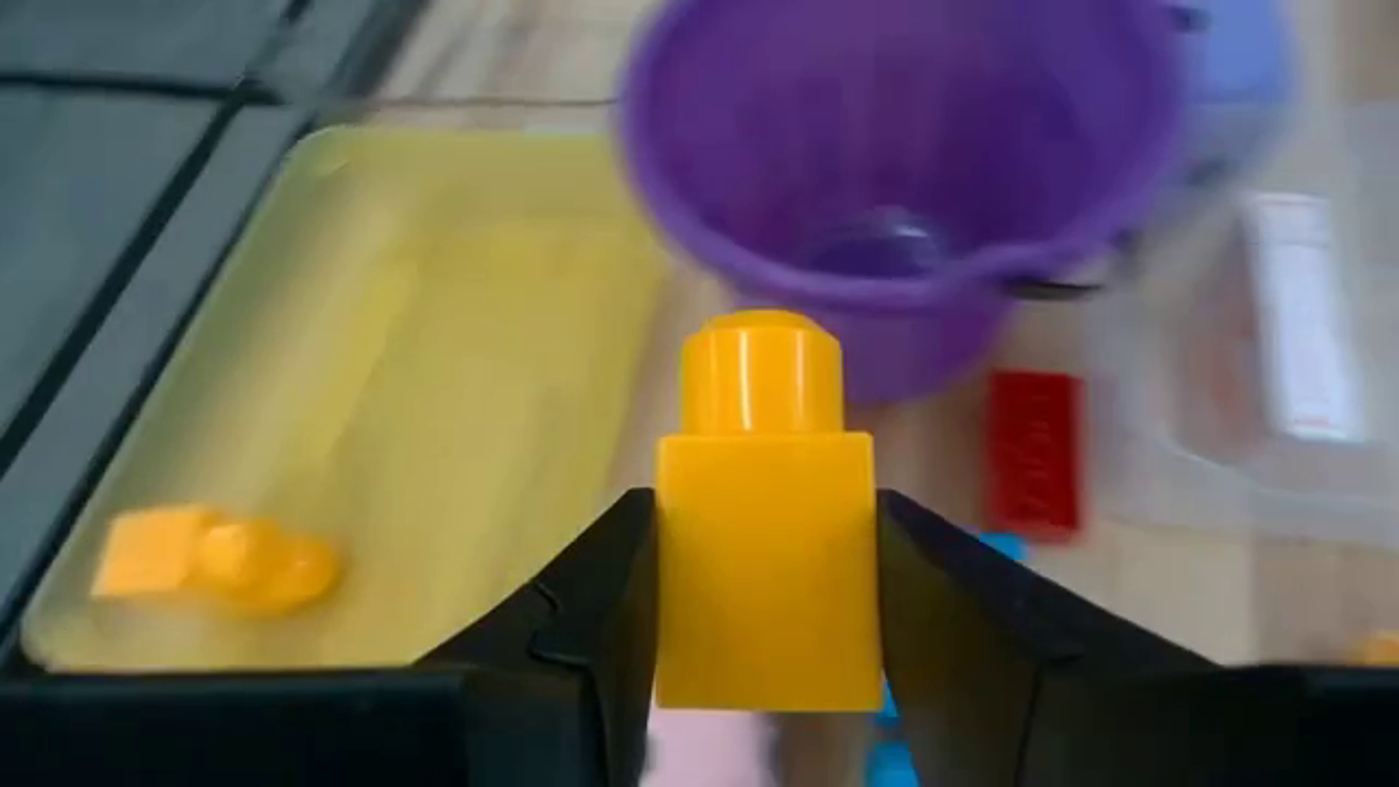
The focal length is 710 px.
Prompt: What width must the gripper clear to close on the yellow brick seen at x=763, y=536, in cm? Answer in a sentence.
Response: Width-wise, the yellow brick seen at x=763, y=536 comes in at 3.0 centimeters.

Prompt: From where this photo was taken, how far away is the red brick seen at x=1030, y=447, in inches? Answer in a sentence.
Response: The estimated depth of the red brick seen at x=1030, y=447 from the camera is 10.6 inches.

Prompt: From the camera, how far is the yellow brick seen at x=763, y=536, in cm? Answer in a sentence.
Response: The yellow brick seen at x=763, y=536 sits 9.9 centimeters from the camera.

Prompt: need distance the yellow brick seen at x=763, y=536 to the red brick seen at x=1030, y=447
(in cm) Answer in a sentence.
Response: Between the yellow brick seen at x=763, y=536 and the red brick seen at x=1030, y=447, the distance is 20.8 centimeters.

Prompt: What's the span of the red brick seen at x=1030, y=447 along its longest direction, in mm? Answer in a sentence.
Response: The real-world length of the red brick seen at x=1030, y=447 comes to approximately 66 millimeters.

